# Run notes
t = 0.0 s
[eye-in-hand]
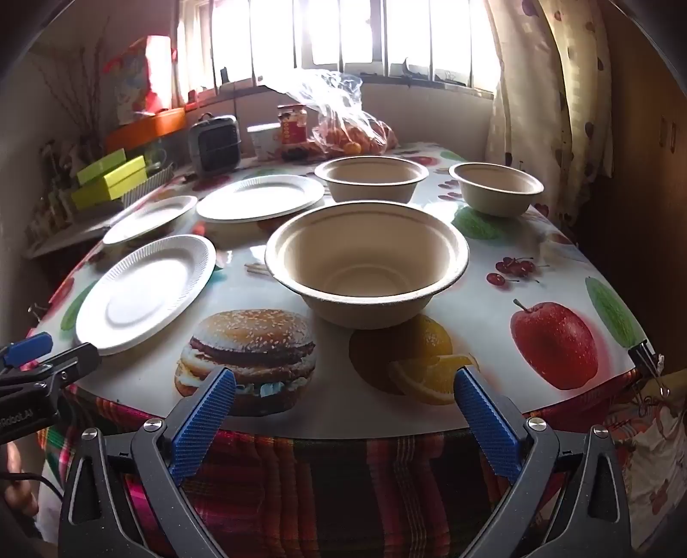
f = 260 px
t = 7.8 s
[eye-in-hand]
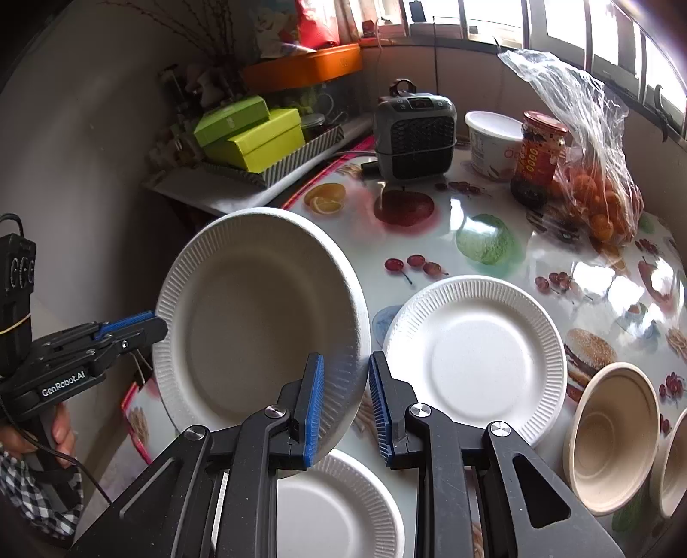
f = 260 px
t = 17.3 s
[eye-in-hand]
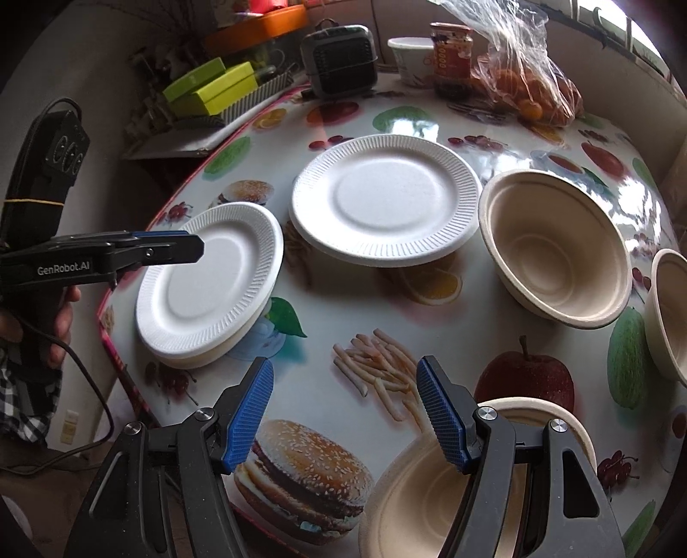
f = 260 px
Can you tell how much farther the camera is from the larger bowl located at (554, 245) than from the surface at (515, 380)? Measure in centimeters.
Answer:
Roughly 2.7 cm farther from the camera.
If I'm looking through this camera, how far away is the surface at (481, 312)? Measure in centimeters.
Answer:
Looks like 16.8 cm.
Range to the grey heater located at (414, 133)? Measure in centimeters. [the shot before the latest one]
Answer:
About 29.0 cm.
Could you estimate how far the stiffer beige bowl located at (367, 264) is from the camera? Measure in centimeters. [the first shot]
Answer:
About 21.9 cm.
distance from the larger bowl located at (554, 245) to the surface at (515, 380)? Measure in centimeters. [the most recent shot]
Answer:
Looks like 12.1 cm.
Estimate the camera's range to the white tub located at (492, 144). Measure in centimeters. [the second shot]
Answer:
The white tub located at (492, 144) sits about 29.9 cm away.
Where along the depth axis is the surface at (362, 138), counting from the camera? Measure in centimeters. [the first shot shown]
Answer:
Around 51.4 cm.
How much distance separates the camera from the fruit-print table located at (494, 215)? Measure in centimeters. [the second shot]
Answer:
It's 30.4 cm away.
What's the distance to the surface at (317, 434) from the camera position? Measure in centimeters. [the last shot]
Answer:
The depth is 15.5 cm.
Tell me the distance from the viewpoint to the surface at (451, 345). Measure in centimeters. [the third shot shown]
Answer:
16.3 cm from the camera.
